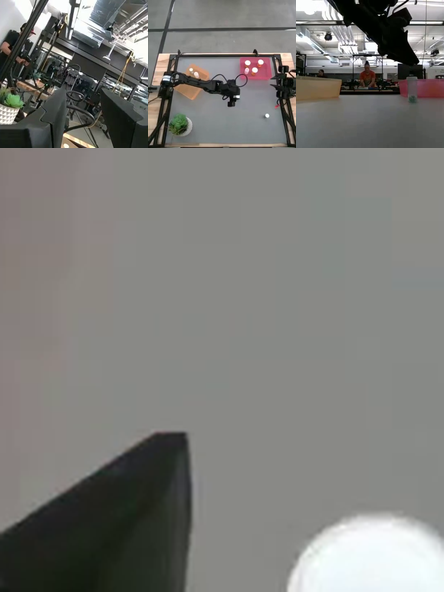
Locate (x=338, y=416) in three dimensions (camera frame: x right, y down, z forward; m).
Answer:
(0.026, 0.010, 0.206)

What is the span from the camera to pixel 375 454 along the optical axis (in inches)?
7.93

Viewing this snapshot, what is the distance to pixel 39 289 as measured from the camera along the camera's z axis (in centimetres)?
22.8

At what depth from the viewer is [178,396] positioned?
0.213m

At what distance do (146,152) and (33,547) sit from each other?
175mm

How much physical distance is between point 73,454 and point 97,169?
0.244 feet

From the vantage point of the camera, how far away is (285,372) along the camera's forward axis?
211mm

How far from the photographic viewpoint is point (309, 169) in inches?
9.08

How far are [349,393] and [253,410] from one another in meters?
0.021

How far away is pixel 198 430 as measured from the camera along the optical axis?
0.686ft

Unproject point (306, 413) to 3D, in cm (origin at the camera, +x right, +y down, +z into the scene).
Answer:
(1.9, 0.9, 20.7)

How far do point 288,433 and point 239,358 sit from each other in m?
0.021

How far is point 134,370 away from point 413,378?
0.206 ft

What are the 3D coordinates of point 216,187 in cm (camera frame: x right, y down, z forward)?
(-0.1, -4.6, 23.2)

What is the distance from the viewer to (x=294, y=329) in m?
0.215

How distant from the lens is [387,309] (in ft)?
0.701

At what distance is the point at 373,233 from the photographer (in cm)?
22.1
